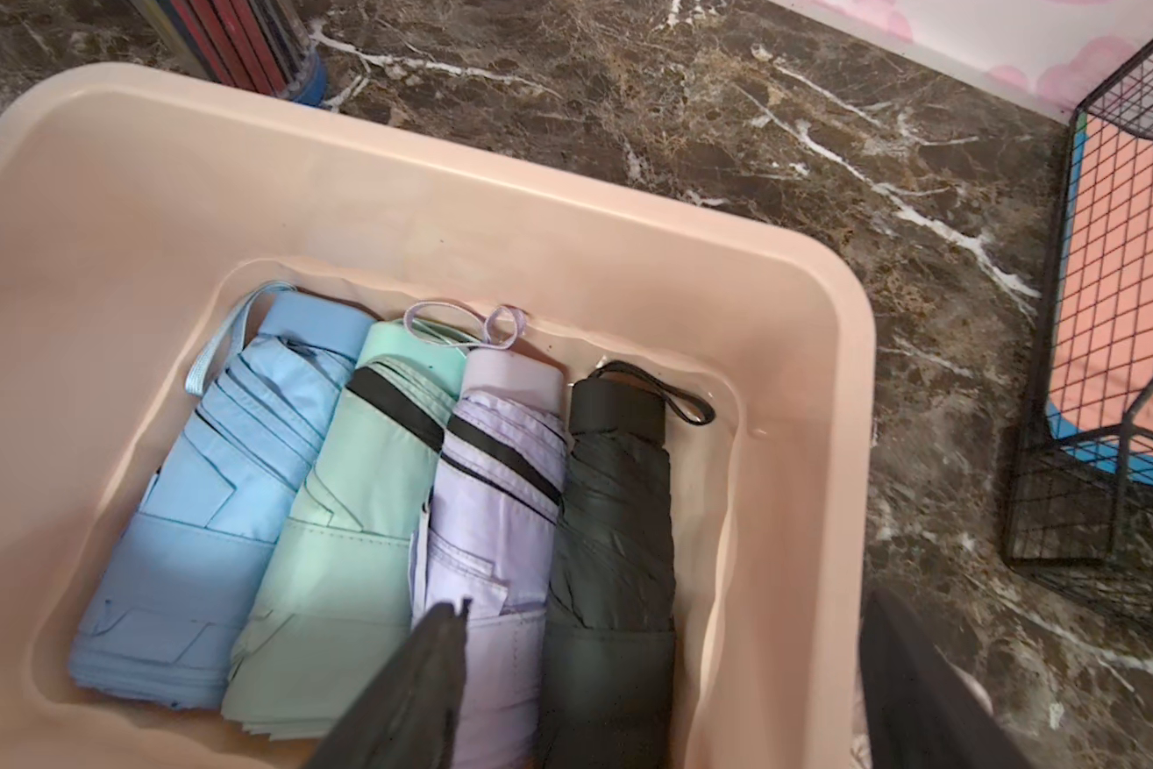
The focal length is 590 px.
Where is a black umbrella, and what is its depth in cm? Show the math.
Pixel: (606, 695)
Edges: (551, 583), (672, 600)
Size in the image = sqrt((672 - 551)^2 + (600 - 583)^2) = 122 px
True size: about 5.0 cm
Depth = focal length * true size / size in the image = 590 * 5.0 / 122 = 24.2 cm
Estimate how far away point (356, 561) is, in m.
0.23
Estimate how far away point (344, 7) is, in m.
0.41
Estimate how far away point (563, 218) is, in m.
0.21
